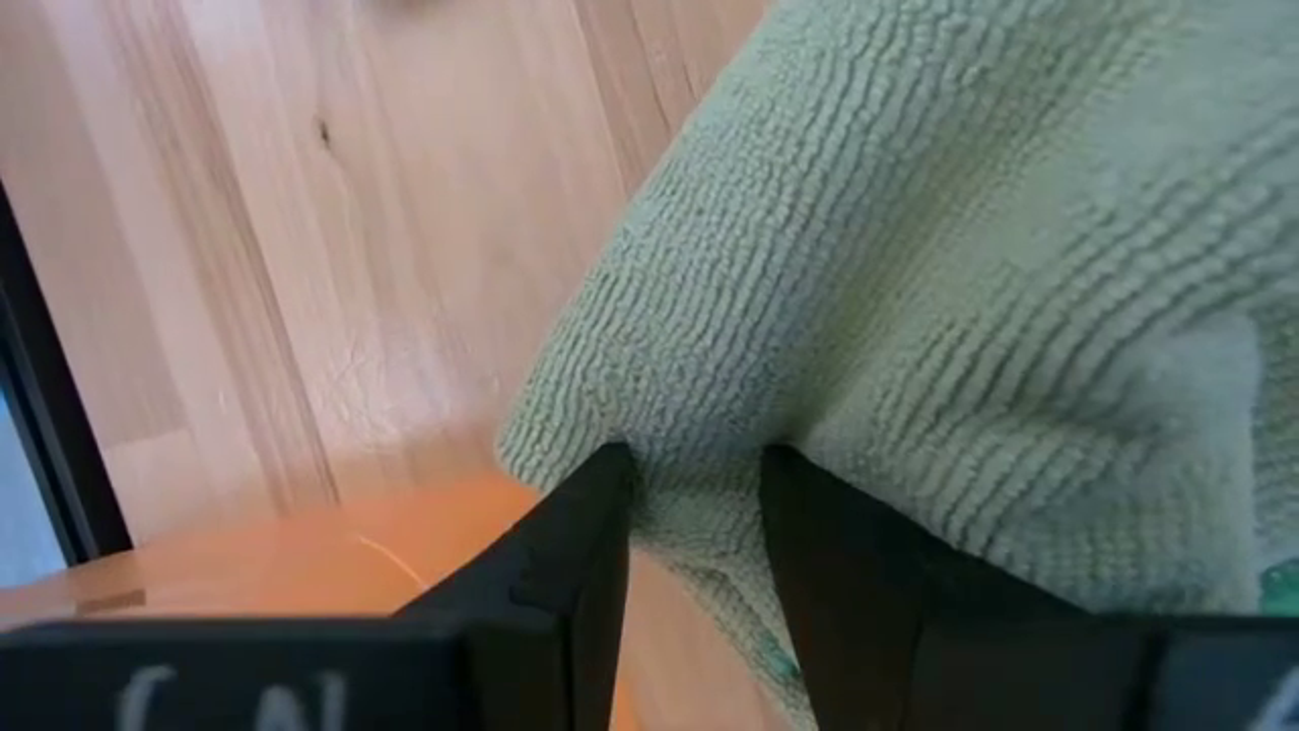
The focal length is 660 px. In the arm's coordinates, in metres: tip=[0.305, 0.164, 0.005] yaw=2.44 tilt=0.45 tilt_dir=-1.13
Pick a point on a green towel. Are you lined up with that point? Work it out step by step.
Green towel: at (691, 439)
Spot straight below the gripper: (713, 479)
Error right in the image ~ -0.002 m
Error up in the image ~ 0.009 m
Image right, in the arm's axes = (cos(yaw), sin(yaw)) = (cos(2.44), sin(2.44)) = (-0.764, 0.645)
Image up, in the arm's axes = (-sin(yaw), cos(yaw)) = (-0.645, -0.764)
Move = error right * image right + error up * image up = -0.002 * (-0.764, 0.645) + 0.009 * (-0.645, -0.764) = (-0.004, -0.008) m
Target = tip + move = (0.305, 0.164) + (-0.004, -0.008) = (0.301, 0.156) m
Distance to move = sqrt((-0.004)**2 + (-0.008)**2) = 0.009 m
Lined up (within 0.02 m)? 0.009 < 0.02, so yes
